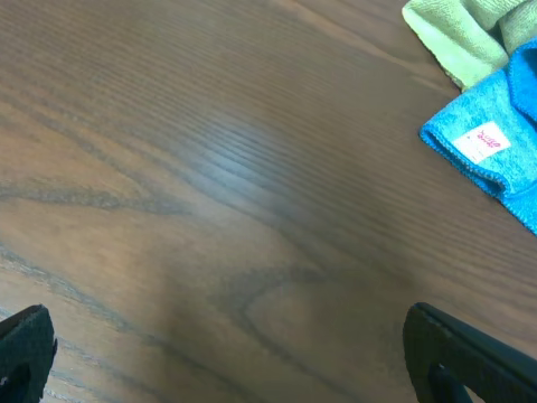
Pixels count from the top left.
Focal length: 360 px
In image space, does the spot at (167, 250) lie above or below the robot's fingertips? Above
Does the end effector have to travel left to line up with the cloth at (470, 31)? Nope
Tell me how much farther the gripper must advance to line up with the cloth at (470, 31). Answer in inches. 9.4 in
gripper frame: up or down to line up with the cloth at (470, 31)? Up
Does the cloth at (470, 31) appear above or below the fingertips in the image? Above
